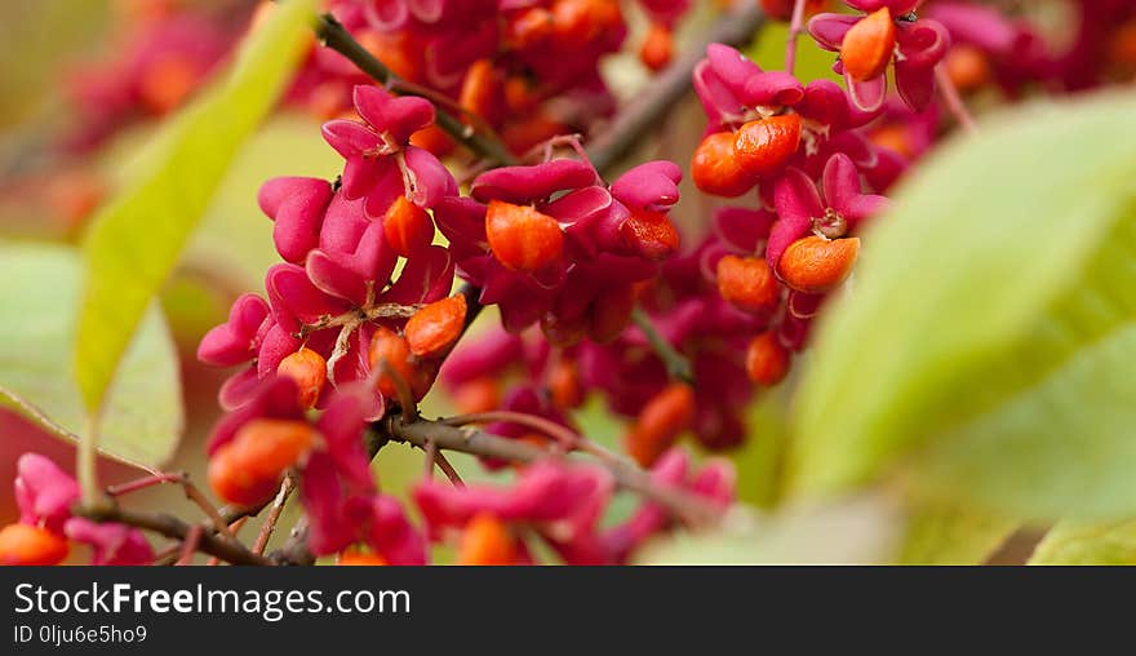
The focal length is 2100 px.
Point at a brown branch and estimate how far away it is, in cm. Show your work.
Position in the image: (535, 453)
Edge pixels: (385, 420), (720, 513)
Span in the image = √((720 - 385)² + (513 - 420)²) = 348 px
Physical span ≈ 3.3 cm
Depth = focal length × physical span / span in the image = 2100 × 3.3 / 348 = 19.9 cm
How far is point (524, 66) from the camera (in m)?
0.282
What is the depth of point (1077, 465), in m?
0.172
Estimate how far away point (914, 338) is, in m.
0.158
